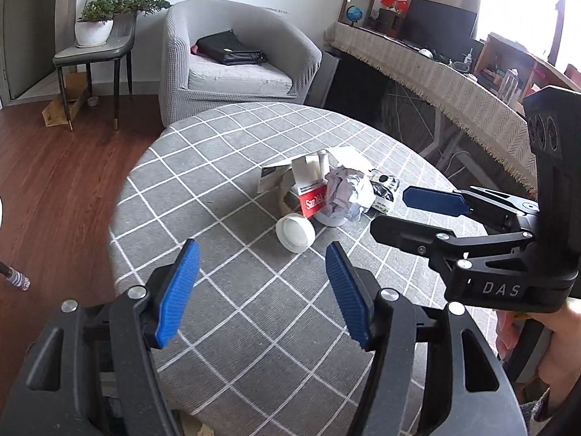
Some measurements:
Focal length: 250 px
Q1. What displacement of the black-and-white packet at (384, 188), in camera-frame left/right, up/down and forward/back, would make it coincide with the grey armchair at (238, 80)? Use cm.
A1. left: 23.2, then up: 43.3, then forward: 74.8

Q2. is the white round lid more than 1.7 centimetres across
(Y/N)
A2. Y

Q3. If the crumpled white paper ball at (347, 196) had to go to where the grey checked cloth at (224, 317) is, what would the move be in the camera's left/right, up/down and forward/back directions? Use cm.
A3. left: 9.2, then down: 7.5, then back: 4.9

